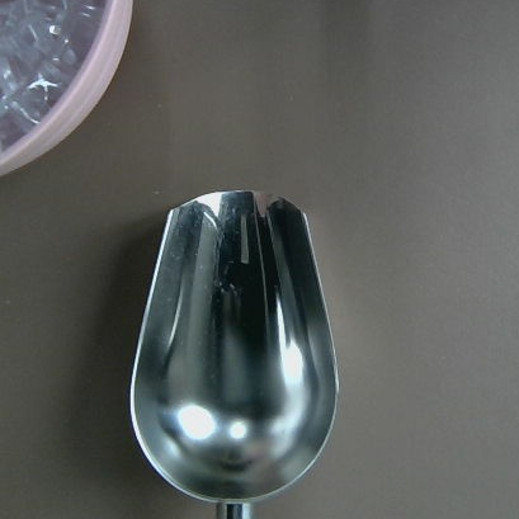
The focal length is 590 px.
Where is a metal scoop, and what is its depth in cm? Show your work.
Pixel: (236, 368)
Edge pixels: (137, 344), (337, 364)
Apparent size = sqrt((337 - 137)^2 + (364 - 344)^2) = 201 px
Physical size ≈ 11.1 cm
Depth = focal length * physical size / apparent size = 590 * 11.1 / 201 = 32.6 cm
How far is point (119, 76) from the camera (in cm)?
36.2
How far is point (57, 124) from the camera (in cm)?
27.6
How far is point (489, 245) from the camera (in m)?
0.355
